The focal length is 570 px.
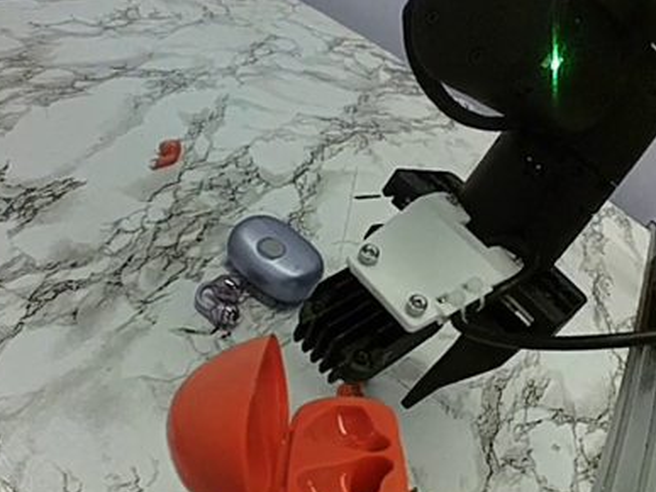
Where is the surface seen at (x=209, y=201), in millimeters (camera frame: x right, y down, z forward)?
(-84, -31, 397)

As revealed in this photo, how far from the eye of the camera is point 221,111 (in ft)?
1.626

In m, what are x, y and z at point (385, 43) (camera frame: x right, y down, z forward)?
(0.089, -0.315, 0.852)

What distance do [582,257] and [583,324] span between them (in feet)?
0.380

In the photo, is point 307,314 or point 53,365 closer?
point 307,314

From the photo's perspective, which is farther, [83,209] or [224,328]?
[83,209]

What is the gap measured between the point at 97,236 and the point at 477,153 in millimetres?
447

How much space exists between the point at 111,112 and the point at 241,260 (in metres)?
0.191

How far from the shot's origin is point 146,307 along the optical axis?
0.308 metres

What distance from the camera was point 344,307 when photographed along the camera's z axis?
19.3 cm

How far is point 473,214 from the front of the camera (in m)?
0.244

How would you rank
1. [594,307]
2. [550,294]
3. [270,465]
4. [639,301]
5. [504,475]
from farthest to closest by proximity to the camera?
[639,301] > [594,307] > [504,475] > [550,294] > [270,465]

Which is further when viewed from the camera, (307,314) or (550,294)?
(550,294)

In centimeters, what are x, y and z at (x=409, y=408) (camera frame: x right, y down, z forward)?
(4.3, 8.6, 29.4)

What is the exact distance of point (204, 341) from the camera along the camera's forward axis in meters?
0.307

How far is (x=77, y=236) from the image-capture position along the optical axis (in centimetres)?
32.5

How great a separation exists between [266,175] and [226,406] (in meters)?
0.372

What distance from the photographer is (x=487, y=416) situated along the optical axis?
0.339 m

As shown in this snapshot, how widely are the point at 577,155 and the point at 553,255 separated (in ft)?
0.154

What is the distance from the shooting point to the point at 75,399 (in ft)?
0.819

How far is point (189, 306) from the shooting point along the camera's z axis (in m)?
0.321

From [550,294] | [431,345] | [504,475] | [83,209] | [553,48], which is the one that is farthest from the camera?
[431,345]

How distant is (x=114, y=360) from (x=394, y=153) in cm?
36.3
